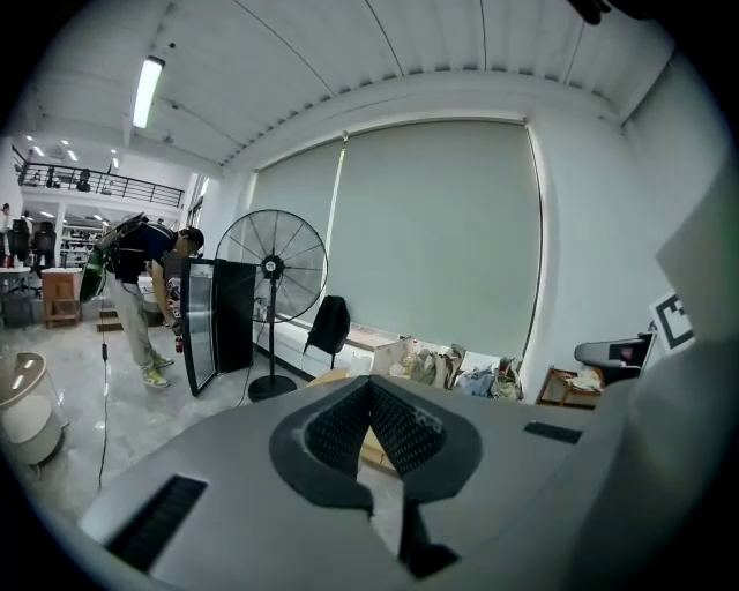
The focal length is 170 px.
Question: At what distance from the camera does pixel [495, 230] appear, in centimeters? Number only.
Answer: 104.7

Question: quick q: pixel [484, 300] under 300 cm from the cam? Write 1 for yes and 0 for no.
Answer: 1

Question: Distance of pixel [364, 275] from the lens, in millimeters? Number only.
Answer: 1485

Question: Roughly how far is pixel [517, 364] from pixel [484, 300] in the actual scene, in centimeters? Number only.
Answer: 54.7

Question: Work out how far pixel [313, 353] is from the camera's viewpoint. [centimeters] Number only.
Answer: 146.2

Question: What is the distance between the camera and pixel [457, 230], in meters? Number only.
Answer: 1.160

